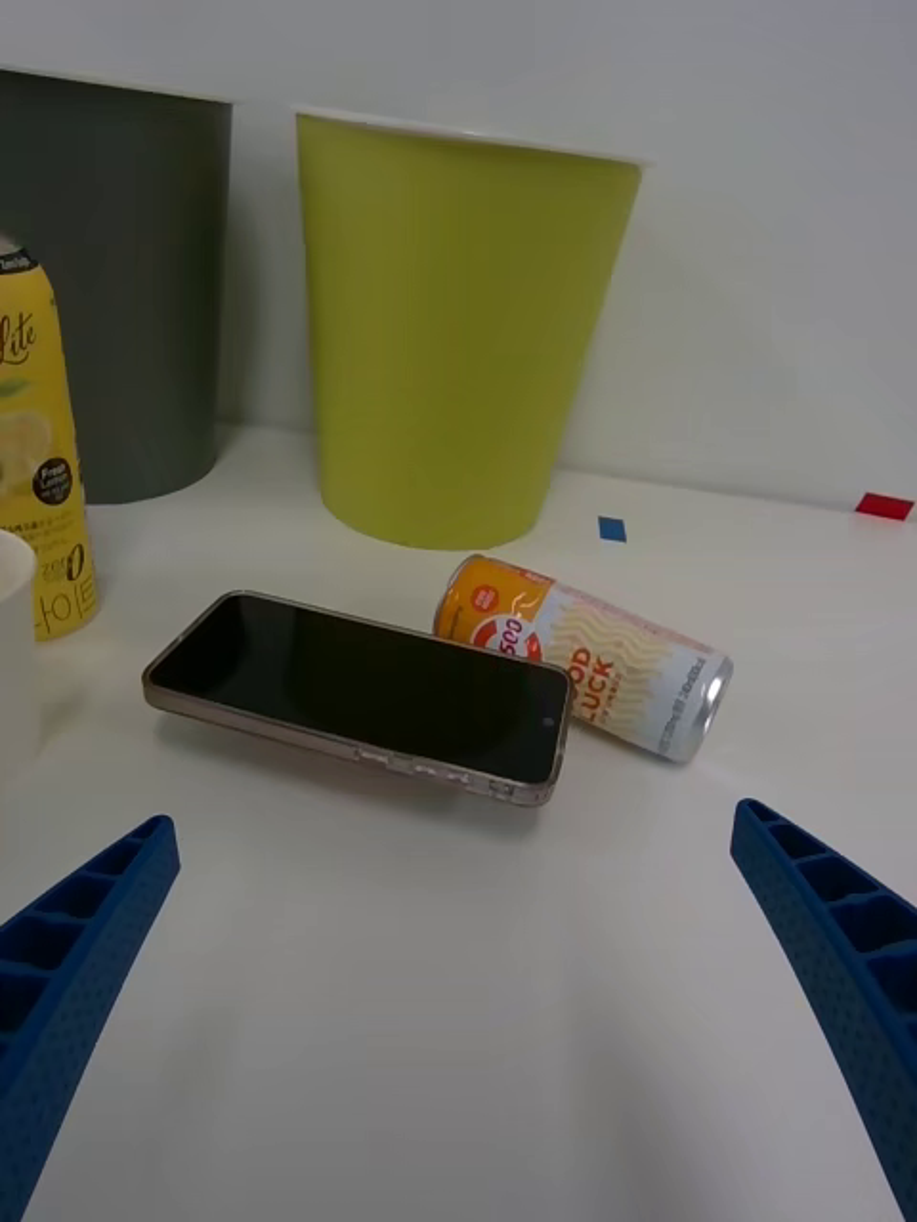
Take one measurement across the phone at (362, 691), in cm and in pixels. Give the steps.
Actual size: about 16.2 cm
Edges: (173, 643), (564, 742)
Size in pixels = sqrt((564 - 173)^2 + (742 - 643)^2) = 403 px
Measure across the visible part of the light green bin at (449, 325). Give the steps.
Actual size: about 22.4 cm
Edges: (406, 542), (469, 139)
Size in pixels = sqrt((469 - 406)^2 + (542 - 139)^2) = 408 px
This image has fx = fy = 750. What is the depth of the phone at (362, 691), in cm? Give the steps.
Depth = focal length * actual size / size in pixels = 750 * 16.2 / 403 = 30.1 cm
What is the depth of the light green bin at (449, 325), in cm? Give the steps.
Depth = focal length * actual size / size in pixels = 750 * 22.4 / 408 = 41.2 cm
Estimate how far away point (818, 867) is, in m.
0.124
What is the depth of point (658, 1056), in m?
0.226
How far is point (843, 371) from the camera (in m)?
0.574
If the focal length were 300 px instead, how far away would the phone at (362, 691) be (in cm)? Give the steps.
Depth = focal length * actual size / size in pixels = 300 * 16.2 / 403 = 12.1 cm
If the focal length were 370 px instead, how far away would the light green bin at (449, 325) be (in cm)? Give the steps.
Depth = focal length * actual size / size in pixels = 370 * 22.4 / 408 = 20.3 cm
